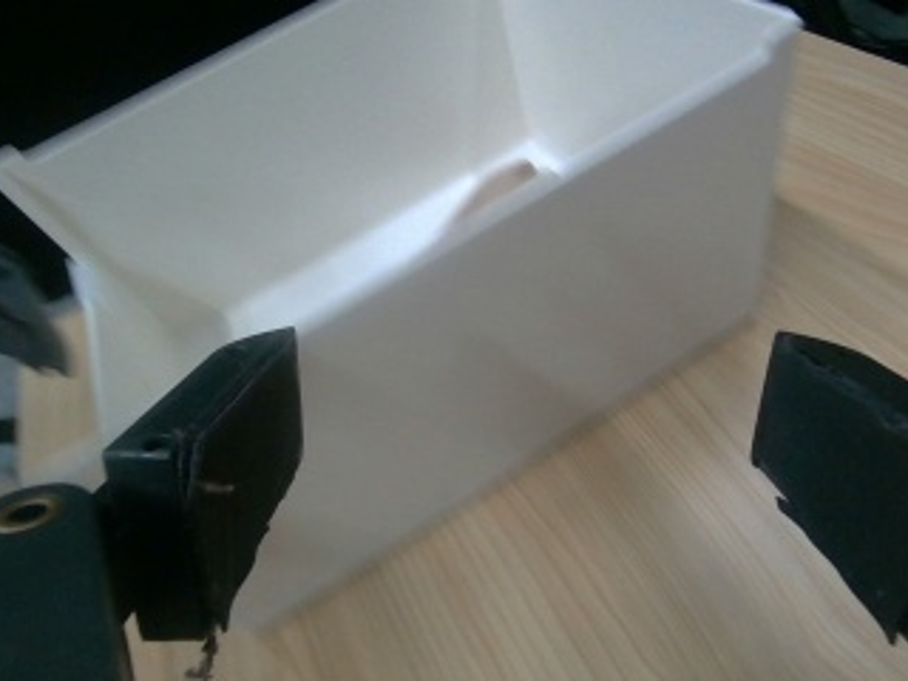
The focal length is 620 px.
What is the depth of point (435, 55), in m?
0.364
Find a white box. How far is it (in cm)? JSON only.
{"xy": [248, 205], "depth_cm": 36.4}
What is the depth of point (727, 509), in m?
0.252
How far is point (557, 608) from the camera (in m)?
0.246
